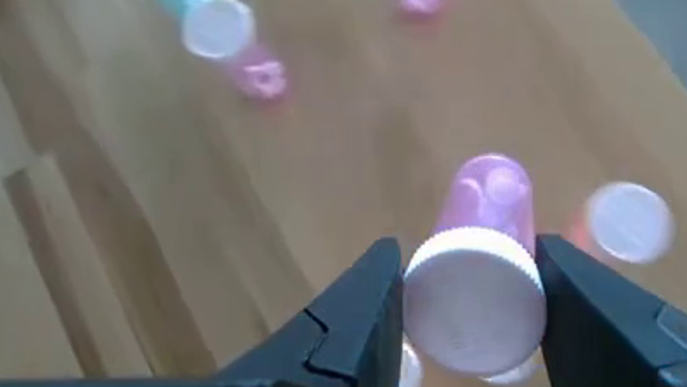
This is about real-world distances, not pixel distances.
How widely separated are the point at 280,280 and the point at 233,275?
0.035m

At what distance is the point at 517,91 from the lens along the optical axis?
25.6 centimetres

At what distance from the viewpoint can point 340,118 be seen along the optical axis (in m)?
0.271

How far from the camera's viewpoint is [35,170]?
0.469 meters

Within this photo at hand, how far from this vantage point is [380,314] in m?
0.074

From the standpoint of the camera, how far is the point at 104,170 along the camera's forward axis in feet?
1.503

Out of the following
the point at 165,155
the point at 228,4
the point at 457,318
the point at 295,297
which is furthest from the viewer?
the point at 165,155

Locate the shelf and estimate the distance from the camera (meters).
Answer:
(113, 198), 0.452 meters

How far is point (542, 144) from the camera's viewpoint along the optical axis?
0.821ft

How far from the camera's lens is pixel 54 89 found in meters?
0.479

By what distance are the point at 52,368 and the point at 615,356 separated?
0.454 meters

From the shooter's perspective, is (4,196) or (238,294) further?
(4,196)

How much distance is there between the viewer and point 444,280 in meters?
0.096

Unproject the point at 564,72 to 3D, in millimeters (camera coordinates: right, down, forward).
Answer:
(105, -58, 253)

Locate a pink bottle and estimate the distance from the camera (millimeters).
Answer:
(481, 259), 94 millimeters

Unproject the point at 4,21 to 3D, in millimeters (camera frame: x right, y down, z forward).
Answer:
(-281, -144, 500)

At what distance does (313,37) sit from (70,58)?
0.289 metres

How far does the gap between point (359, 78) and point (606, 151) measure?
4.78 inches

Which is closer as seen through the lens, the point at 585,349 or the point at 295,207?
the point at 585,349
